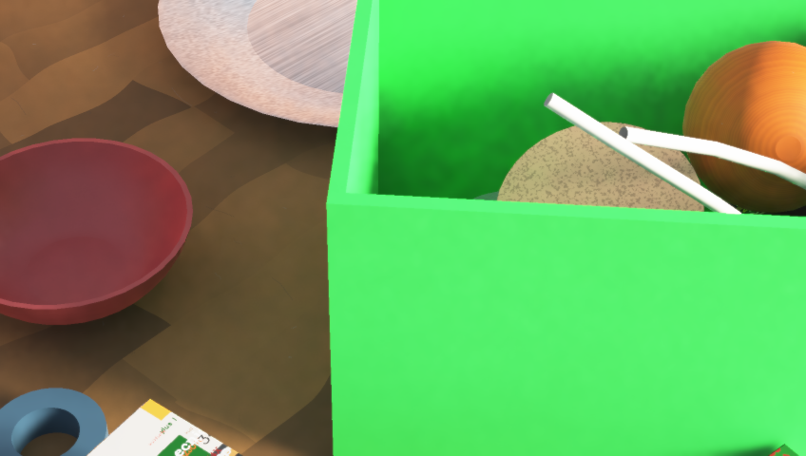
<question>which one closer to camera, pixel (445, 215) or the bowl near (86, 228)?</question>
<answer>Pixel (445, 215).</answer>
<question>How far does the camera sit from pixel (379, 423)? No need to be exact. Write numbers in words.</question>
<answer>Six hundred eighty-one millimetres.</answer>
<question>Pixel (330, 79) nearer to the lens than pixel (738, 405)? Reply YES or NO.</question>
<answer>NO.</answer>
